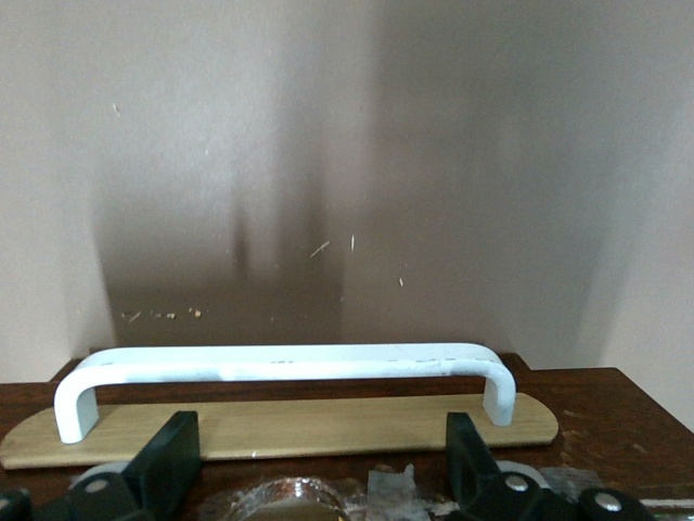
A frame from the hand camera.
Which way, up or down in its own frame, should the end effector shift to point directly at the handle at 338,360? Up.
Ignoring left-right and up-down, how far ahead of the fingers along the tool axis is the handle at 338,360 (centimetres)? Approx. 0.8 centimetres.
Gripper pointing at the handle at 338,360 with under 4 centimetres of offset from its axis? yes
